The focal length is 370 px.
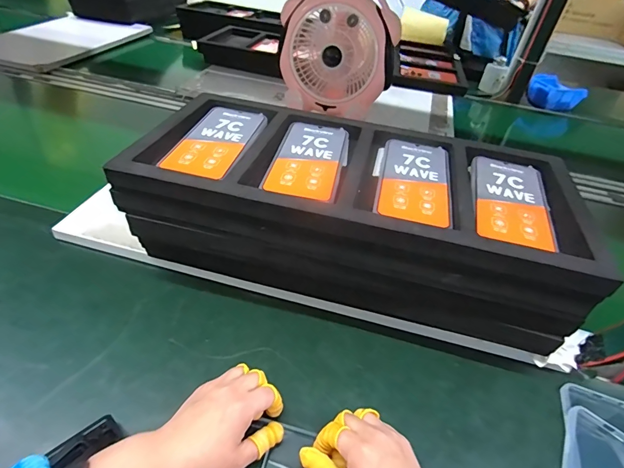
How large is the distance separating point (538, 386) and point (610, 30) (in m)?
2.131

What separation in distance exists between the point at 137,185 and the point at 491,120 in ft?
3.817

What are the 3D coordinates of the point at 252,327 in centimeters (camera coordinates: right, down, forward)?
(-7.3, 11.4, 44.9)

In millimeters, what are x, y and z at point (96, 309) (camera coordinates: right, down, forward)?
(-264, 92, 453)

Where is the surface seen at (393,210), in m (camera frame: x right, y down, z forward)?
(0.081, -0.024, 0.368)

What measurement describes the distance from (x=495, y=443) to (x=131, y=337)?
1.335ft

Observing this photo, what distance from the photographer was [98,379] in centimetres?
38.9

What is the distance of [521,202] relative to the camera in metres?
0.397

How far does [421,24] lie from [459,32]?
202mm

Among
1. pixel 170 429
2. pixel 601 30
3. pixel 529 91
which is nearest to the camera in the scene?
pixel 170 429

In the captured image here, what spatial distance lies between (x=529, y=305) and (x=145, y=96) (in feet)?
3.198

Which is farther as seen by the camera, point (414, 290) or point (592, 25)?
point (592, 25)

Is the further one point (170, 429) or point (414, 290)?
point (414, 290)

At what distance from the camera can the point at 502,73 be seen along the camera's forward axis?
1120mm

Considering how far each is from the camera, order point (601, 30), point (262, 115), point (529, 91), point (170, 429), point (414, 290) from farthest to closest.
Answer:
point (601, 30) → point (529, 91) → point (262, 115) → point (414, 290) → point (170, 429)

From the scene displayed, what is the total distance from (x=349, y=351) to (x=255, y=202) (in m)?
0.213

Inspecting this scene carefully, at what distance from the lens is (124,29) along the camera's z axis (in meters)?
1.264

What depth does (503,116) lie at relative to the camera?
1173 millimetres

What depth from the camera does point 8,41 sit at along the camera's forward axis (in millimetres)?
1116

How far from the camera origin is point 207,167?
0.403 meters

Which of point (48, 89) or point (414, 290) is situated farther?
point (48, 89)

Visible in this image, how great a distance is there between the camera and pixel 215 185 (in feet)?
1.171

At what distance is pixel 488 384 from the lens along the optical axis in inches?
16.36
